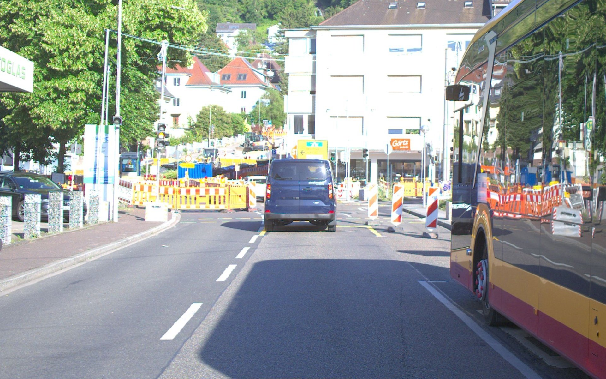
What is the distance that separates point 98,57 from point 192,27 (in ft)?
13.5

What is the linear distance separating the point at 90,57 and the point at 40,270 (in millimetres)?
27918

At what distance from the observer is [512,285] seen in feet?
32.1

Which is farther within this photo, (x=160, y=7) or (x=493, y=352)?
(x=160, y=7)

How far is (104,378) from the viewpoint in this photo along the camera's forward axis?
8185 mm

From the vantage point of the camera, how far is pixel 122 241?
24.5m

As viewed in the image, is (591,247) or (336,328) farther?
(336,328)

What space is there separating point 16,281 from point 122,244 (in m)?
8.51

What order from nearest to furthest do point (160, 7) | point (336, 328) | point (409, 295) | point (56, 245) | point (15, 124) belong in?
point (336, 328)
point (409, 295)
point (56, 245)
point (160, 7)
point (15, 124)

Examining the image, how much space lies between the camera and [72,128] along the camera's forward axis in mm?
53576

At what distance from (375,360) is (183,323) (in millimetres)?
2972

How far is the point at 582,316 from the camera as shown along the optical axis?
723 cm

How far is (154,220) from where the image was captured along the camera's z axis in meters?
33.9

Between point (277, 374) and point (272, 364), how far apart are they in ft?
1.39

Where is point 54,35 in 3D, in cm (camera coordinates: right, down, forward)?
(-979, -591, 4288)

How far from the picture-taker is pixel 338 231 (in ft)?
95.0

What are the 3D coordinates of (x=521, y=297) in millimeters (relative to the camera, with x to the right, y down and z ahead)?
(1938, 978, 9508)

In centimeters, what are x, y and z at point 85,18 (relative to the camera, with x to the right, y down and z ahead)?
(-852, -656, 4277)

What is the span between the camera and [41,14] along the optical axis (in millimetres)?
43671

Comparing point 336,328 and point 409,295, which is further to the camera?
point 409,295

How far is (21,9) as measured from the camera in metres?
43.6

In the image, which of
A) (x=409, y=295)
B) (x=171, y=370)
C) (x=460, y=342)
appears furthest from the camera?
(x=409, y=295)

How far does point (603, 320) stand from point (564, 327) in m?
1.04
